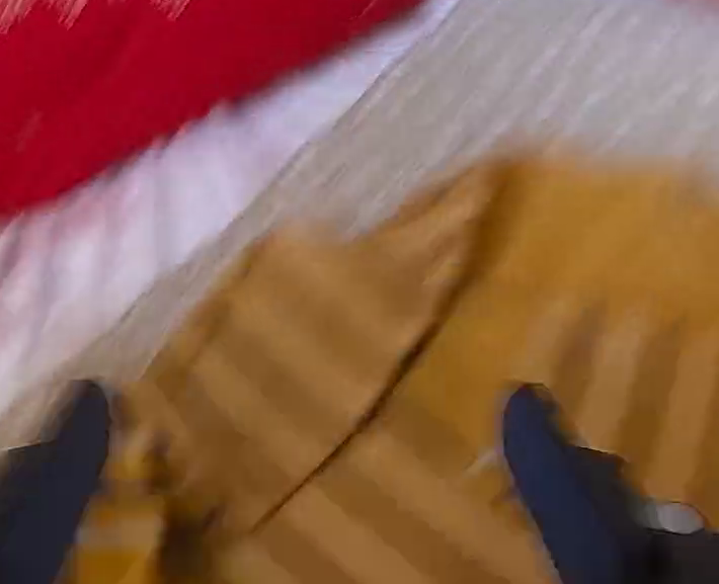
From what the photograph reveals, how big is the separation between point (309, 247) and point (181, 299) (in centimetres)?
9.9

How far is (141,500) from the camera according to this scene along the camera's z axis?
29.6 centimetres

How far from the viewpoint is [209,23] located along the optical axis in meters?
0.476

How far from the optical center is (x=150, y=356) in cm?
37.1

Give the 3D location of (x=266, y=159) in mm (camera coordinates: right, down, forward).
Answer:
(-74, -106, 489)

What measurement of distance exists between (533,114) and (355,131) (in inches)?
5.57

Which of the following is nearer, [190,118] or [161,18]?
[161,18]

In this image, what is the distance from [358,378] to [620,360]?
0.439 feet

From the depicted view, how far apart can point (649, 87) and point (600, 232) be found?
0.178 meters

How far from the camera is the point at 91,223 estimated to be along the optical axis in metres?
0.499

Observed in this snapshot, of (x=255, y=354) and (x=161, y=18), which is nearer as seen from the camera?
(x=255, y=354)

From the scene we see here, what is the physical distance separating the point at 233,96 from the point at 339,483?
389 millimetres

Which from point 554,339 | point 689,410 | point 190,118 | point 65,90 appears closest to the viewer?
point 689,410

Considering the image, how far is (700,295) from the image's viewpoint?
30.0 centimetres

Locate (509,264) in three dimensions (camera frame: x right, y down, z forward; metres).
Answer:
(0.084, -0.014, 0.342)

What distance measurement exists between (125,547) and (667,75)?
50.1cm

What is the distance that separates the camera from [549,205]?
359mm

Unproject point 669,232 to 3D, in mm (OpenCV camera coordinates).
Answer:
(184, -31, 335)

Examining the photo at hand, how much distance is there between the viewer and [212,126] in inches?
21.24

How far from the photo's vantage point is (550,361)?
0.997 feet

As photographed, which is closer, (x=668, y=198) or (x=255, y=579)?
(x=255, y=579)

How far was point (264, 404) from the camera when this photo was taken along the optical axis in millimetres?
324

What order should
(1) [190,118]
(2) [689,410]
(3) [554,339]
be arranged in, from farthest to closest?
(1) [190,118], (3) [554,339], (2) [689,410]
